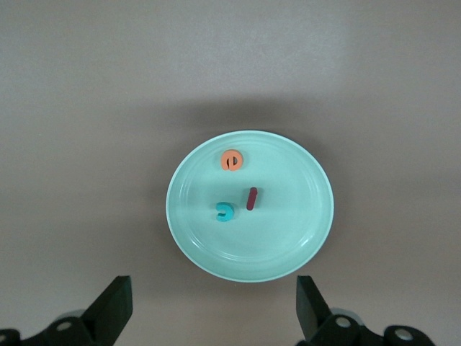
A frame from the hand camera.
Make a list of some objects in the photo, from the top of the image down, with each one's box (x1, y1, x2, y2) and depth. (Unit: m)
1. turquoise plate: [166, 130, 334, 282], 0.354 m
2. orange foam letter: [221, 149, 243, 171], 0.324 m
3. red stick: [246, 187, 258, 210], 0.338 m
4. blue foam number: [216, 202, 234, 222], 0.343 m

